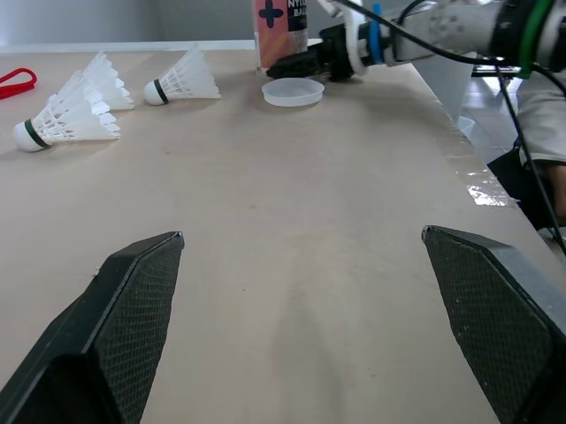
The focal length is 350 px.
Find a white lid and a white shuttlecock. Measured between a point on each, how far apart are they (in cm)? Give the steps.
White lid: pixel (286, 92), depth ≈ 39.3 cm
White shuttlecock: pixel (189, 79), depth ≈ 40.1 cm
Gap in the image plane ≈ 11.2 cm
Depth gap = 40.1 − 39.3 = 0.8 cm
Total distance = √(gap in the image plane² + depth gap²) = √(11.2² + 0.8²) = 11.2 cm
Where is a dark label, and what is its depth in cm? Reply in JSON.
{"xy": [297, 13], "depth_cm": 43.8}
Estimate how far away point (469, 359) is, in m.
0.078
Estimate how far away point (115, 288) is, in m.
0.066
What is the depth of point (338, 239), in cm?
20.3
